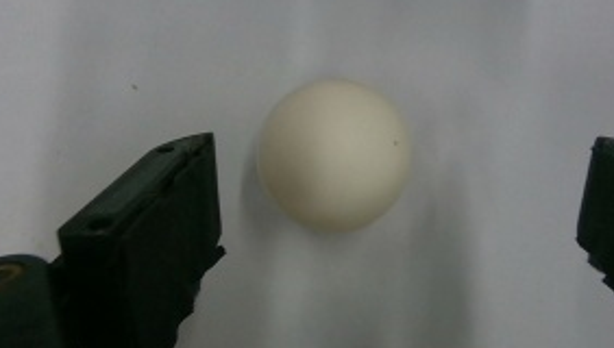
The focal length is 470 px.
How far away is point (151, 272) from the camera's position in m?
0.08

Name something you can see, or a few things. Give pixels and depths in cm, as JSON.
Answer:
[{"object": "table", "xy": [59, 16], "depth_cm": 15.6}]

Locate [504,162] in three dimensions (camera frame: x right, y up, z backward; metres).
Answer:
(0.062, 0.004, -0.142)

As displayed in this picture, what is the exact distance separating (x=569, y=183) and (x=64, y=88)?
161 mm

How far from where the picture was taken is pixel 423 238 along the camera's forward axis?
142 millimetres

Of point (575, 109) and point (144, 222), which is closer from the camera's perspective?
point (144, 222)

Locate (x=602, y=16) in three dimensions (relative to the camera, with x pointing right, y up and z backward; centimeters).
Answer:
(9.8, 5.2, -14.4)

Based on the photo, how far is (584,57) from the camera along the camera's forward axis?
0.470ft

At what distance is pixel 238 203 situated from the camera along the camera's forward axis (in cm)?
14.7

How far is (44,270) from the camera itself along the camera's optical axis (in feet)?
0.23

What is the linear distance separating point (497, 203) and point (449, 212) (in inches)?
0.60

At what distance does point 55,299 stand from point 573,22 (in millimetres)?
158

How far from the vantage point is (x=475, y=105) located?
14.4cm

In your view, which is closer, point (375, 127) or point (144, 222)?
point (144, 222)

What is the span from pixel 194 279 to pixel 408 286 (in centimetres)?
7.3

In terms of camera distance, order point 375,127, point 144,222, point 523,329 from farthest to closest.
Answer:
point 523,329, point 375,127, point 144,222

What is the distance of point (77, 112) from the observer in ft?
0.50

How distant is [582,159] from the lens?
141mm
